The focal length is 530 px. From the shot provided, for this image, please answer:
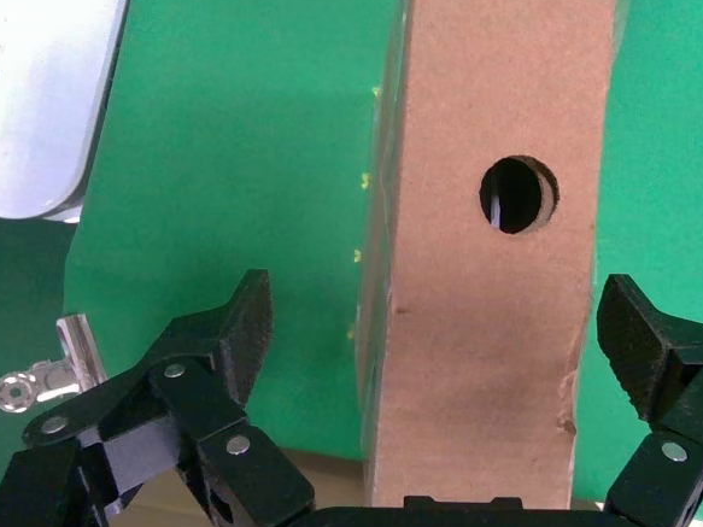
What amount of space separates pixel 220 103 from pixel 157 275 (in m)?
0.128

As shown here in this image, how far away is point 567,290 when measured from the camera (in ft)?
0.397

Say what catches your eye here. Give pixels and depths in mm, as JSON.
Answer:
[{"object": "box", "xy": [488, 326], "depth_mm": 123}]

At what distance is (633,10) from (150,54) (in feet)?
1.098

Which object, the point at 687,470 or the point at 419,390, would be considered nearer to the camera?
the point at 687,470

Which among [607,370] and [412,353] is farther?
[607,370]

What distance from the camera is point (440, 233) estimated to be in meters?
0.120

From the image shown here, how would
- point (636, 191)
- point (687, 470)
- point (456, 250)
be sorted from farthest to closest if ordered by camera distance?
point (636, 191)
point (456, 250)
point (687, 470)

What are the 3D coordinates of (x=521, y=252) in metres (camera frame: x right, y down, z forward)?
(0.040, -0.003, 0.121)

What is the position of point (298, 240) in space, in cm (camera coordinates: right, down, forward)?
(-3.6, -1.6, 37.2)

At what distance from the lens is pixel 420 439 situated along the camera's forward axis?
124 mm

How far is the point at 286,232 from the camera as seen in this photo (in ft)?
1.222

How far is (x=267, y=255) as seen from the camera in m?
0.374

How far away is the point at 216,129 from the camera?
37.4 centimetres

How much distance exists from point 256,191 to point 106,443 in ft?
0.957

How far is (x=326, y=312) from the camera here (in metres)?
0.372

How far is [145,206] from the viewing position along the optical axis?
382mm

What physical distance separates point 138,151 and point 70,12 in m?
0.111
